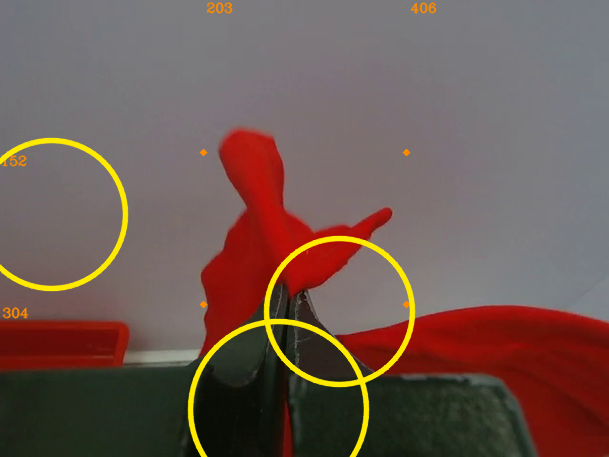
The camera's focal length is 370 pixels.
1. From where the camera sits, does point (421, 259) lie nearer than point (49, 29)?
no
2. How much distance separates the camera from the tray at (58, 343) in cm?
54.0 cm
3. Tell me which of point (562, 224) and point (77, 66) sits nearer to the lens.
point (77, 66)
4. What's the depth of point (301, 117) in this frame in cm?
37.6 cm
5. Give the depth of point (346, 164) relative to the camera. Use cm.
42.7 cm
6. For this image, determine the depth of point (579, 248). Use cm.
63.9 cm
